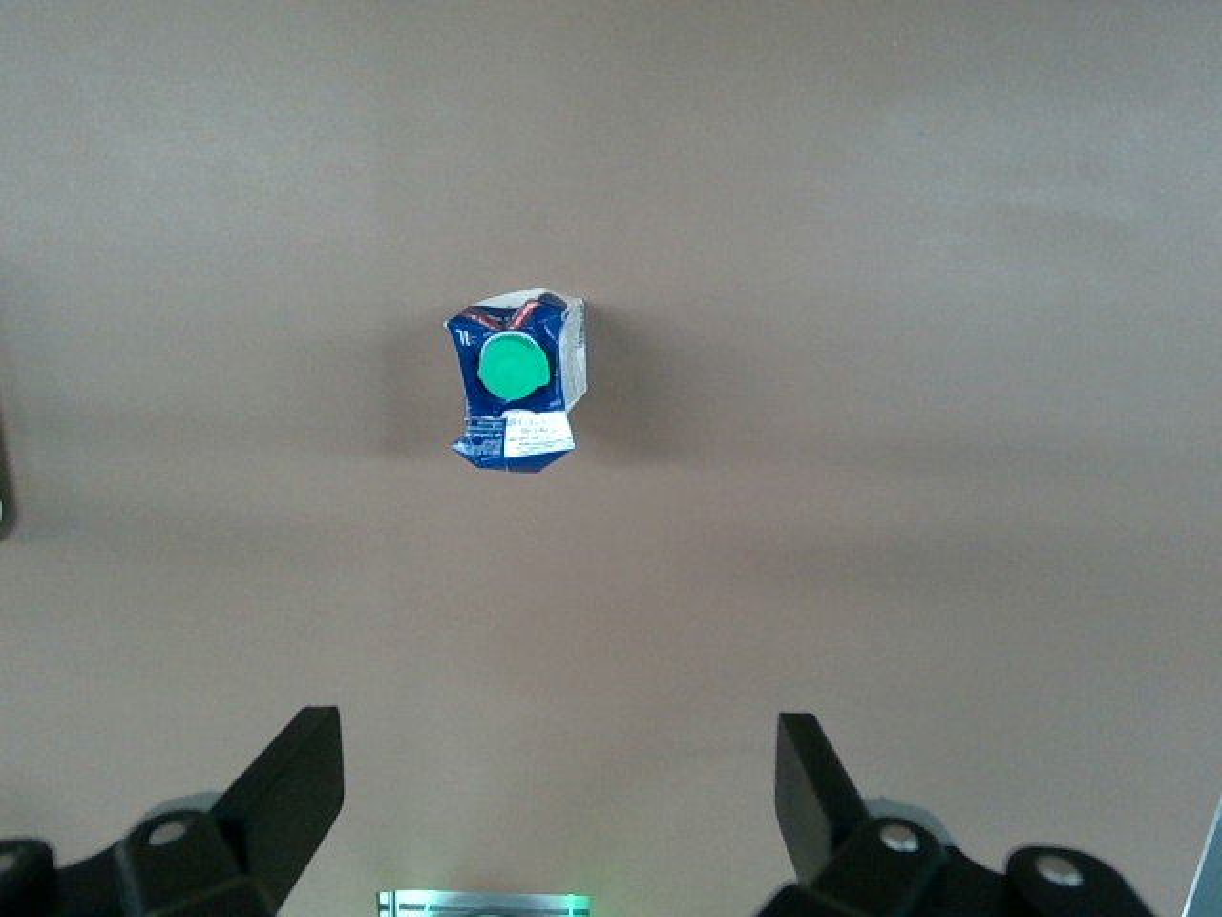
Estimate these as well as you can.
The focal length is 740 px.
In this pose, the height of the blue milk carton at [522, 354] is 0.196 m.
